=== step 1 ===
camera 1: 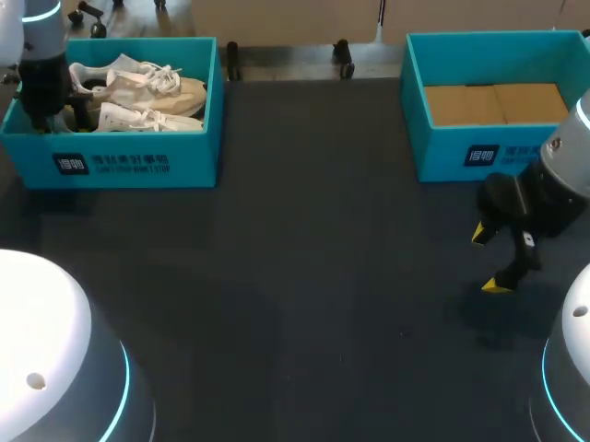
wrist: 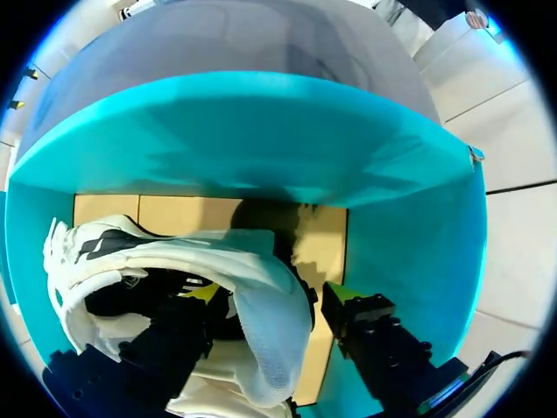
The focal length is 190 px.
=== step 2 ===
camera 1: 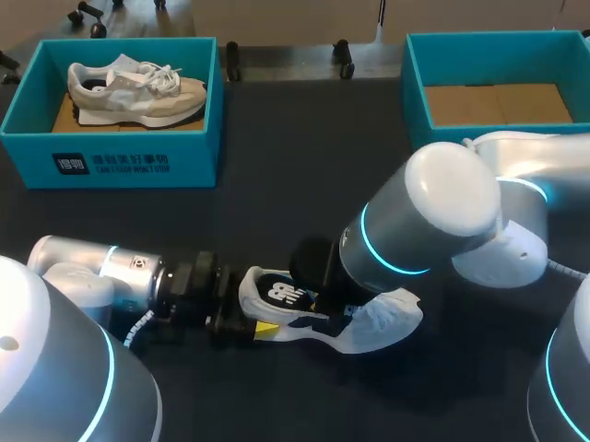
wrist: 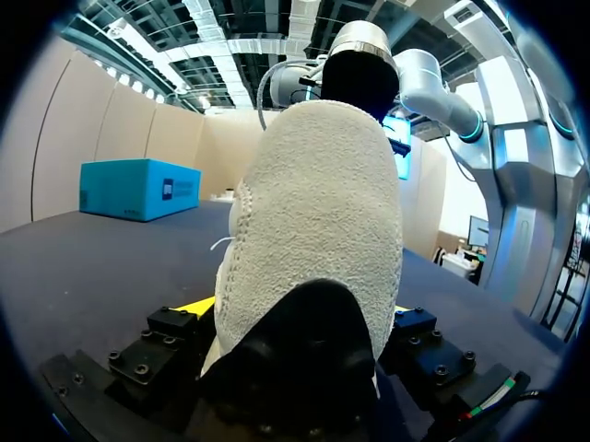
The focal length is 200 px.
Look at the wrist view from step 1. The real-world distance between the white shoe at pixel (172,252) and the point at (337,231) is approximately 142 millimetres.
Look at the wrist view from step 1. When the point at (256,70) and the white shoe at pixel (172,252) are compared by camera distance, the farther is the point at (256,70).
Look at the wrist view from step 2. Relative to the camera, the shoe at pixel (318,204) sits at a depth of 60 millimetres.
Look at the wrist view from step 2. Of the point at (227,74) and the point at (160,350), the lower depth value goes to the point at (160,350).
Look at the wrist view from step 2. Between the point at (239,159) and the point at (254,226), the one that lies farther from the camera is the point at (239,159).
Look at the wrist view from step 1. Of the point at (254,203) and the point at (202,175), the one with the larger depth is the point at (254,203).
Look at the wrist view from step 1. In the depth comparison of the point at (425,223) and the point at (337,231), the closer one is the point at (425,223).
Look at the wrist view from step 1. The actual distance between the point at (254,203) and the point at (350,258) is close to 102 millimetres.
